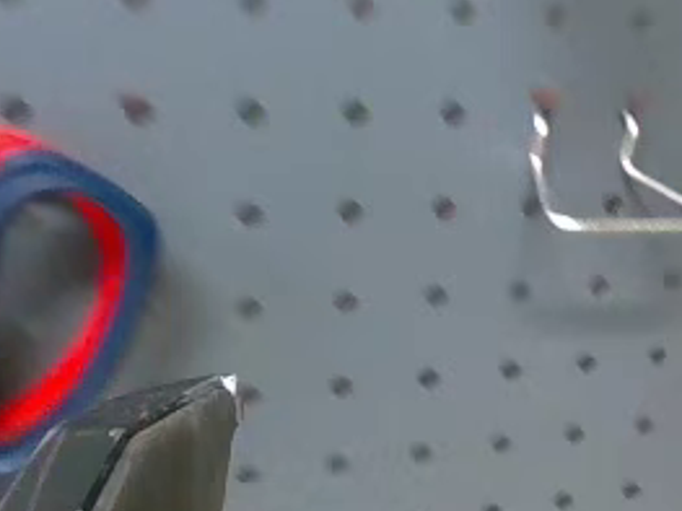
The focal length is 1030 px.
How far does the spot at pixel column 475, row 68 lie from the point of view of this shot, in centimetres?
roughly 24.4 cm

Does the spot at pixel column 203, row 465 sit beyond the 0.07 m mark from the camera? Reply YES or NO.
YES

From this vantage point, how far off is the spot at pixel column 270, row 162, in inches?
roughly 9.5 in

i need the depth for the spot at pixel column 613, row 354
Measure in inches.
roughly 11.3 in

